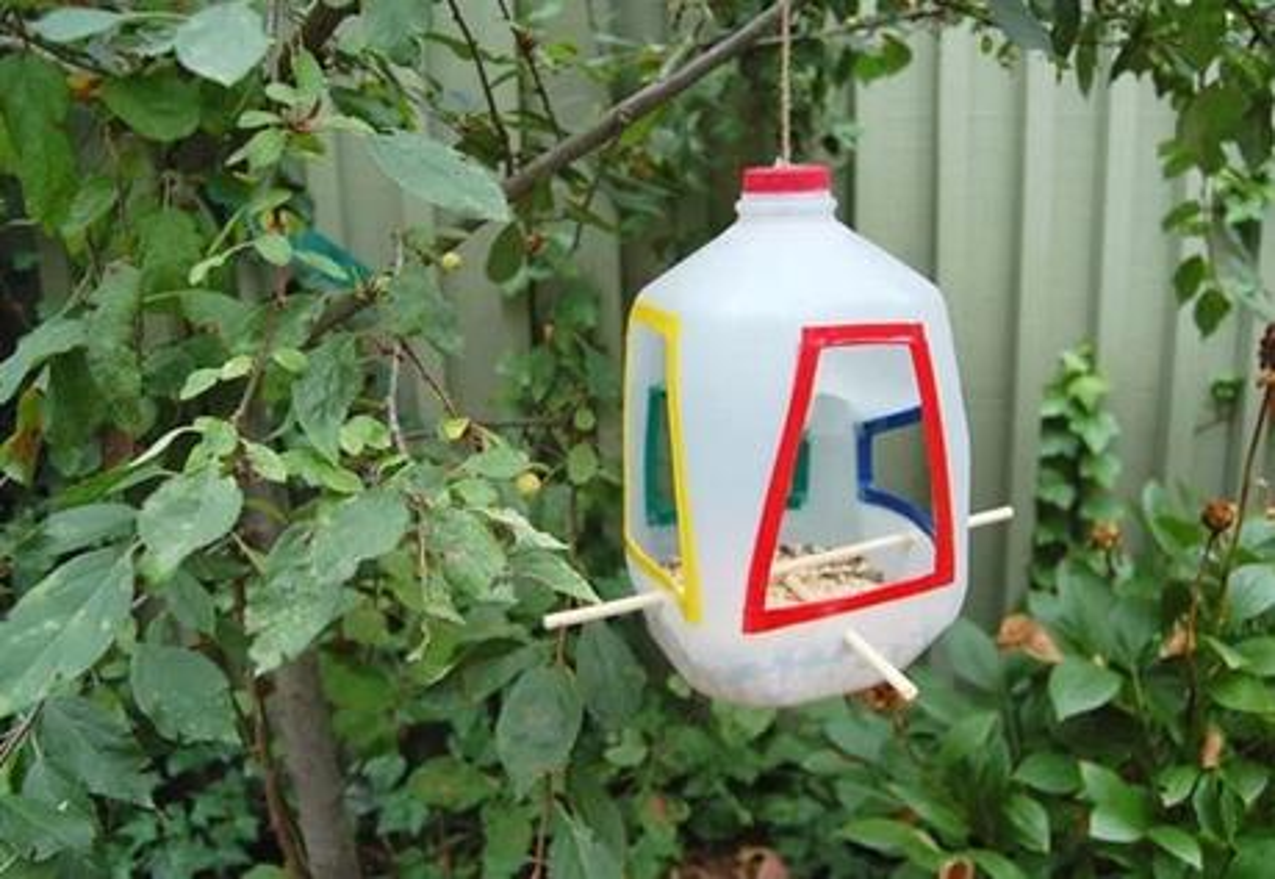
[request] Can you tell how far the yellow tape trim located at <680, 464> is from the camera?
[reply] roughly 84.1 centimeters
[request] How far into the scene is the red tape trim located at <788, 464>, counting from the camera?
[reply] roughly 82.1 centimeters
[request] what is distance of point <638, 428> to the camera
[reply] roughly 95.1 centimeters
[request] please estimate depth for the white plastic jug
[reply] roughly 82.0 centimeters
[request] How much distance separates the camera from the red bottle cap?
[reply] roughly 83.9 centimeters
